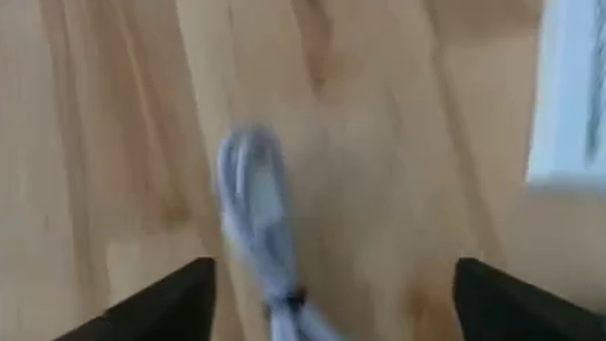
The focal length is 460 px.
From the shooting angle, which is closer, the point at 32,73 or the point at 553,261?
the point at 553,261

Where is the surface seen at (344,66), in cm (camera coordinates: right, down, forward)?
(1.5, -3.8, 17.2)

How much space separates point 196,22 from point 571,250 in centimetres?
15.8

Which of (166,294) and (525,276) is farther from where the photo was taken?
(525,276)

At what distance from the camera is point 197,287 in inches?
3.39

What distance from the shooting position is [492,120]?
16.6 centimetres

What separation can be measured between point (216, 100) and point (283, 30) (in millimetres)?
36

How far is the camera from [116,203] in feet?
0.554

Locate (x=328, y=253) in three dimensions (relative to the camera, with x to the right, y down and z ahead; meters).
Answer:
(0.009, 0.029, 0.161)

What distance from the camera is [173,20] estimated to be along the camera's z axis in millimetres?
179

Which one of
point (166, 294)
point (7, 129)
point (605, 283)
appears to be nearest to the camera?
point (166, 294)

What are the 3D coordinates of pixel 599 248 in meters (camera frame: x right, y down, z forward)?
(0.102, 0.027, 0.156)

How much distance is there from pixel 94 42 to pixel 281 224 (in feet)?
0.333

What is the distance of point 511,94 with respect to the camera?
0.167 metres

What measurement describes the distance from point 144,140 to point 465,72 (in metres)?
0.120

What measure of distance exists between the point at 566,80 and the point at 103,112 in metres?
0.164

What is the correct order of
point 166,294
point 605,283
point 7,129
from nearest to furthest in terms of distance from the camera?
point 166,294, point 605,283, point 7,129

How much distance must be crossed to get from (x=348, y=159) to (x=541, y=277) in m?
0.078

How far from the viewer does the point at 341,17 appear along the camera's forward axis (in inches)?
6.89

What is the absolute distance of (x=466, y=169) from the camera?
163 mm

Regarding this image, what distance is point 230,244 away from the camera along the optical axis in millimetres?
164

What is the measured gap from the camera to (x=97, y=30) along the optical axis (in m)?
0.180

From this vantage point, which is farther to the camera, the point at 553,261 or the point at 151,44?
the point at 151,44
